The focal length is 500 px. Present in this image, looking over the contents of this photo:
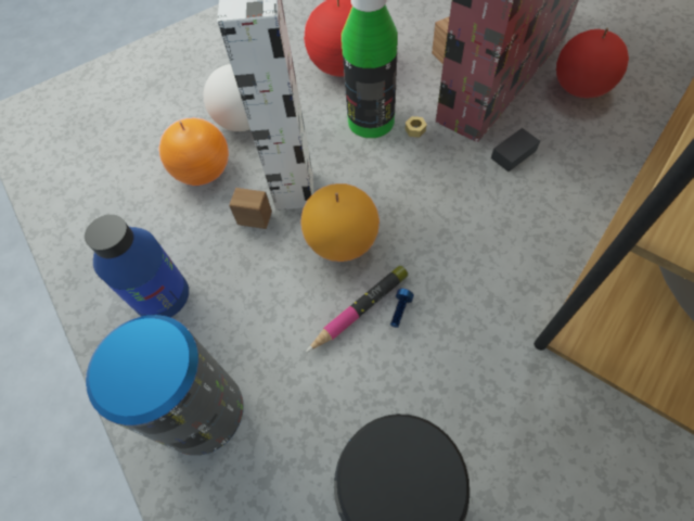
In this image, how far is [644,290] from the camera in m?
0.417

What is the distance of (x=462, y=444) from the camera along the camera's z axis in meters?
0.372

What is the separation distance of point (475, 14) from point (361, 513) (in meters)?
0.377

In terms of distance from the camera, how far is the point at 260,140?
40.2cm

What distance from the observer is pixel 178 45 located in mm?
619

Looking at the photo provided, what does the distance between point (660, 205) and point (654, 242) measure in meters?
0.041

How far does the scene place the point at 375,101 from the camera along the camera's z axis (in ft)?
1.581

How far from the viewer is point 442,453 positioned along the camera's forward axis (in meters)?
0.249

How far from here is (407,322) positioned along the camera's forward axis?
16.63 inches

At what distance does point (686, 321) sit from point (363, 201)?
279 mm

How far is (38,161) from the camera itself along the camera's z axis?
21.12 inches

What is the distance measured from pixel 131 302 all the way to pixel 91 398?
0.131m

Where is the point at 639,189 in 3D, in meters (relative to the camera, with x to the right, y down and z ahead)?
(0.275, -0.067, 0.467)

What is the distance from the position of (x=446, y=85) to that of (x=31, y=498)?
111.4cm

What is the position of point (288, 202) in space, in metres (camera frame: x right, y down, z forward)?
(-0.056, -0.056, 0.477)

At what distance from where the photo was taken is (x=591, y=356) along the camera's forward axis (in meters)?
0.393

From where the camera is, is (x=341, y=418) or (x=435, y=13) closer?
(x=341, y=418)

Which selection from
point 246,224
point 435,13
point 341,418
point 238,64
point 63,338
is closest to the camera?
point 238,64

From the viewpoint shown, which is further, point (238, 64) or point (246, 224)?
point (246, 224)

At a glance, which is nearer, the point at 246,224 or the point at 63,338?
the point at 246,224

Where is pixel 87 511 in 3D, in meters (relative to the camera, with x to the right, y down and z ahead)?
(-0.517, 0.500, 0.991)

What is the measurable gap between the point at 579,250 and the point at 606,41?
0.214m

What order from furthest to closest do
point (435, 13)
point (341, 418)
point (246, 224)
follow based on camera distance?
point (435, 13) → point (246, 224) → point (341, 418)
